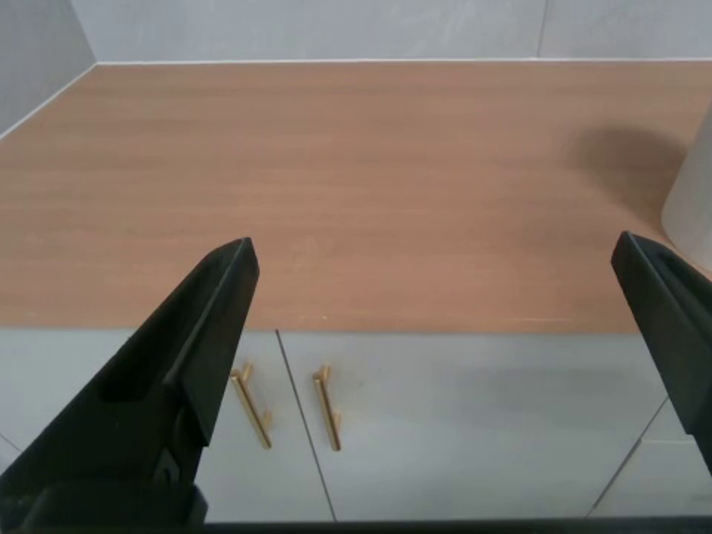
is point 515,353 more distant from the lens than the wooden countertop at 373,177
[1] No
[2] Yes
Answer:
1
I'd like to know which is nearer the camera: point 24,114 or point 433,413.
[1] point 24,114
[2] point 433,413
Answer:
2
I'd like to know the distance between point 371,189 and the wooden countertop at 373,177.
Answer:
0.025 m
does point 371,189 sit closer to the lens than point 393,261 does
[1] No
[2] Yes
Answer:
1
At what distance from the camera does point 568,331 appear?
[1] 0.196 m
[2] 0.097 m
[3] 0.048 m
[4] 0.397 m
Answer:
4
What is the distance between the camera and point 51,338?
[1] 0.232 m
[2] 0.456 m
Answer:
2
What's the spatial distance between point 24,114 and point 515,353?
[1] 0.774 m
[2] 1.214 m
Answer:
1
